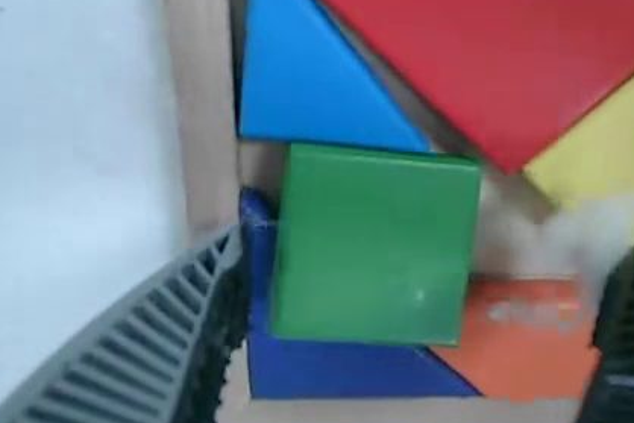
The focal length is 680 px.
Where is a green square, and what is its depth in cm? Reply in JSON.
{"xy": [376, 225], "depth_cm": 12.3}
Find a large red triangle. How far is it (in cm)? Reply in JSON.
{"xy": [514, 5], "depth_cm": 11.5}
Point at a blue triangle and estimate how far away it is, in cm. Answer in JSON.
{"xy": [310, 90], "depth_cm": 12.2}
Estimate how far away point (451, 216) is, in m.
0.124
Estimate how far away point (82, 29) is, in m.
0.125
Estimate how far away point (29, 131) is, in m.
0.132
